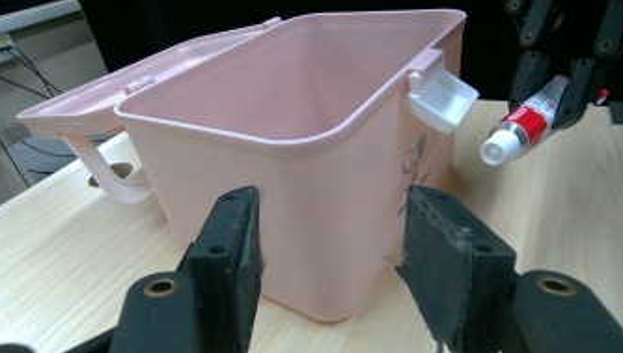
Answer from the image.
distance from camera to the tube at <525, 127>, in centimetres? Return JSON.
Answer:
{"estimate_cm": 21.4}
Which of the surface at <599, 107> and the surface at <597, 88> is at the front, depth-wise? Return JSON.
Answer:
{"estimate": "surface at <597, 88>"}
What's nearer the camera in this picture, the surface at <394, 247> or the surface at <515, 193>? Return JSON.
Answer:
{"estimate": "surface at <394, 247>"}
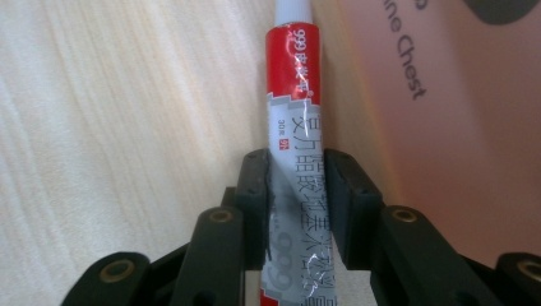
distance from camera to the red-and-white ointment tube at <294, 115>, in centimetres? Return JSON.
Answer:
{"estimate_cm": 7.9}
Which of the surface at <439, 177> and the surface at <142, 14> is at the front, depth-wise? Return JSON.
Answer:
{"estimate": "surface at <439, 177>"}
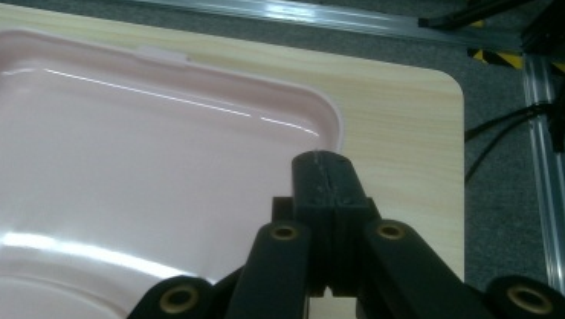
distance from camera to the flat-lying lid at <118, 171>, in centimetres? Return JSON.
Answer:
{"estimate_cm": 26.3}
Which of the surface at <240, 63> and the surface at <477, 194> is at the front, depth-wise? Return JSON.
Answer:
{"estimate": "surface at <240, 63>"}
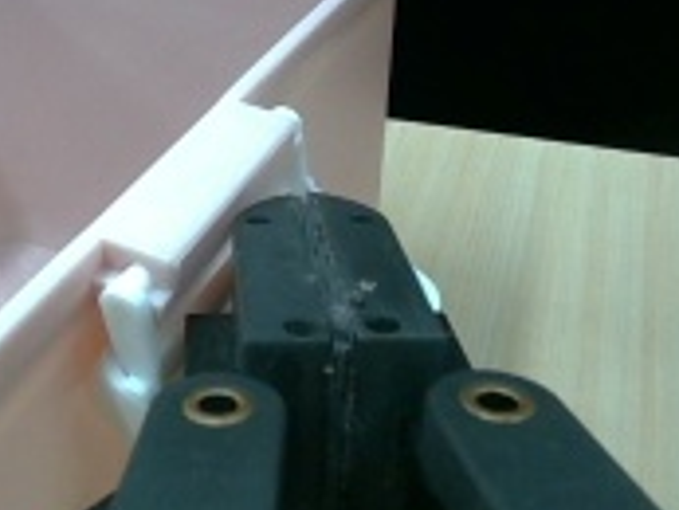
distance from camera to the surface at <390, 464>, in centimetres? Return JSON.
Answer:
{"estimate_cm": 7.9}
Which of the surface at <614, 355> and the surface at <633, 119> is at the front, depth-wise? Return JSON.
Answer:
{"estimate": "surface at <614, 355>"}
